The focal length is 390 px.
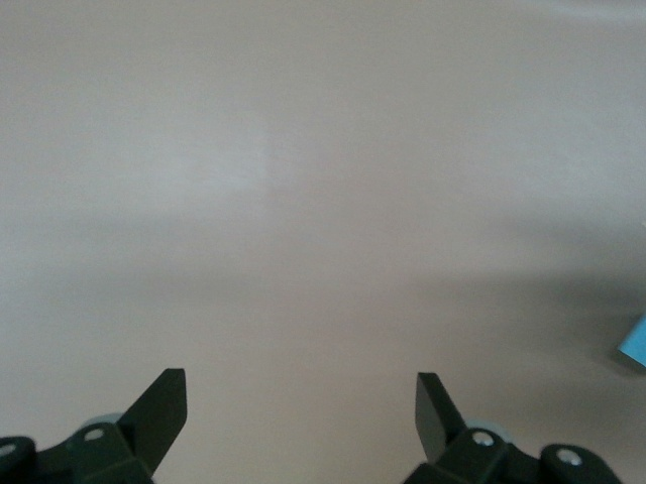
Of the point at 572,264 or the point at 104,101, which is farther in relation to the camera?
the point at 104,101

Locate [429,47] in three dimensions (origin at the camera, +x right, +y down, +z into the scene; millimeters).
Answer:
(129, -248, 486)

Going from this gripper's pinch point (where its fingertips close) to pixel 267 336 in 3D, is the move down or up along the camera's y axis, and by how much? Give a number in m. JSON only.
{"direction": "down", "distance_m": 0.069}

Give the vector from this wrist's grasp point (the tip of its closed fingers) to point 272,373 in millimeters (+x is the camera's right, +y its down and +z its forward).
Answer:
(-70, 126, 413)

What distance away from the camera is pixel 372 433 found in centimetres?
56.6

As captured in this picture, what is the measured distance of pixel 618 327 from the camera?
49.6cm

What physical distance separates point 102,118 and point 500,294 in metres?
0.61

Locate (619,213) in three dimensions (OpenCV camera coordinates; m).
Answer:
(0.362, -0.041, 0.478)

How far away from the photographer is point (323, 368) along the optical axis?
1.851ft

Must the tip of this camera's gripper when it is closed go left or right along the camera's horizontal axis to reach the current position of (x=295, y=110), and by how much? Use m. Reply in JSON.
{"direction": "left", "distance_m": 0.031}

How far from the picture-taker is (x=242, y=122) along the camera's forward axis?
0.53m

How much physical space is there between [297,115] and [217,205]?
16.7 cm

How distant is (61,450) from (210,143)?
49.1cm

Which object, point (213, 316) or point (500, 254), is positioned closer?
point (500, 254)

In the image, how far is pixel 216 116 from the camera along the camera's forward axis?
21.13 inches

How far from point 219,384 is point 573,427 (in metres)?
0.50

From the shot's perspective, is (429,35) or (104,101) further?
(104,101)

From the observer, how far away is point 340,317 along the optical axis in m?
0.55

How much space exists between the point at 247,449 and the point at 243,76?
549mm

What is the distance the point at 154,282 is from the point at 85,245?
0.12 m

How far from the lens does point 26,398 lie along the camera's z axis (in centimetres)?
64.8

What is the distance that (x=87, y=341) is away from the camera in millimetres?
616

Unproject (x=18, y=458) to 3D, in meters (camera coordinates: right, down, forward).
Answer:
(-0.074, 0.051, 0.093)

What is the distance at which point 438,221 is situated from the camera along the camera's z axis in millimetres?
513

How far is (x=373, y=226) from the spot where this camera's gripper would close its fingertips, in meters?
0.38
